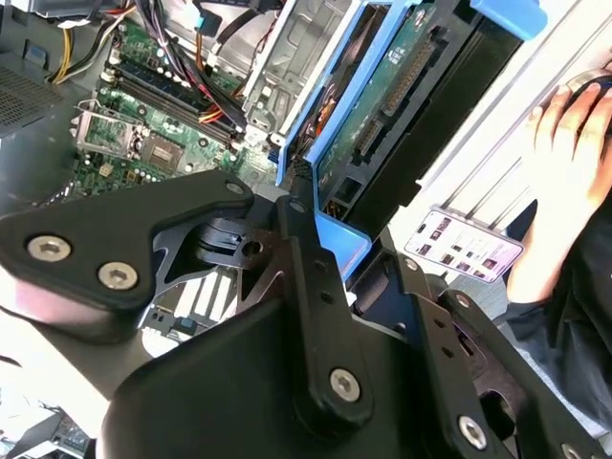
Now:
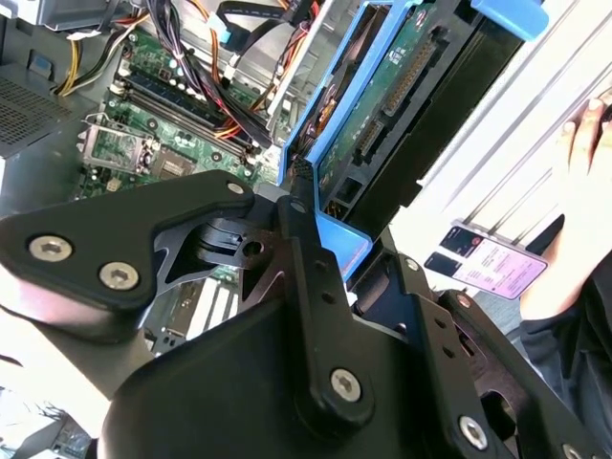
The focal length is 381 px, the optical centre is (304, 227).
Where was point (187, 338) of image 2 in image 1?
[175, 314]
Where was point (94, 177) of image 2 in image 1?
[87, 162]
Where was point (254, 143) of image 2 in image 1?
[238, 129]
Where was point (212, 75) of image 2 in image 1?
[196, 62]
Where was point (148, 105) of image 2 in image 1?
[138, 93]
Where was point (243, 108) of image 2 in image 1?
[226, 94]
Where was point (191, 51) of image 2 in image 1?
[175, 39]
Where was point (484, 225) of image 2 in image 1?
[462, 209]
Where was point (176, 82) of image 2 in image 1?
[163, 70]
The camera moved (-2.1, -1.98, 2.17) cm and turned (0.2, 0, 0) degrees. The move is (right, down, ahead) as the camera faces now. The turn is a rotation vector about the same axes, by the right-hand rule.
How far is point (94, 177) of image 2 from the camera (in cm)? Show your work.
Match in image 1: (87, 162)
Lens distortion: small
With the camera's turn undone = (87, 162) rotated by (-0.2, 0, 0) degrees = (87, 163)
Parallax in y = 163 - 177 = -14 px
Pixels from centre = 163 - 227 = -64 px
Depth = (focal length * move down - pixels from centre * move ahead) / parallax = (381 * (-1.98) - (-64) * 2.17) / (-14) = (-754.38 - (-138.88)) / (-14) = -615.5 / (-14) = 44.0 cm
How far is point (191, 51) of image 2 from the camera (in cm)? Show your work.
Match in image 1: (175, 39)
Lens distortion: small
With the camera's turn undone = (175, 39) rotated by (-0.2, 0, 0) degrees = (175, 41)
Parallax in x = 175 - 191 = -16 px
Pixels from centre = 175 - 304 = -129 px
Depth = (focal length * move right - pixels from centre * move ahead) / parallax = (381 * (-2.1) - (-129) * 2.17) / (-16) = (-800.1 - (-279.93)) / (-16) = -520.17 / (-16) = 32.5 cm
